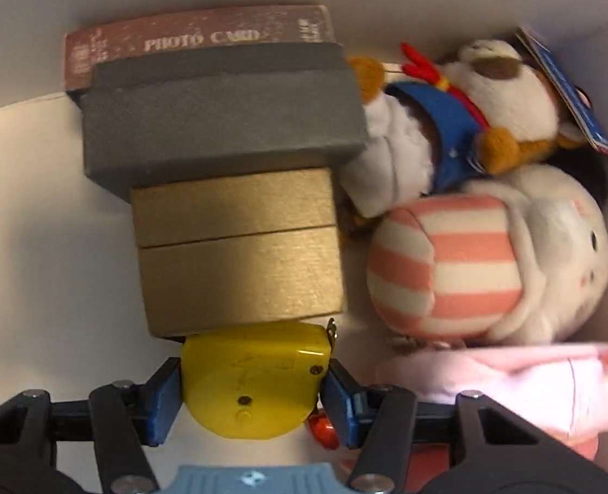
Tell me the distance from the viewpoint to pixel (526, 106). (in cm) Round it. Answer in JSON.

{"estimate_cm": 13}

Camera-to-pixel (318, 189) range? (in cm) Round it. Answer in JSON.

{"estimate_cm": 12}

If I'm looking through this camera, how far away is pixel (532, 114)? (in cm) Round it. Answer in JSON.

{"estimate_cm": 13}

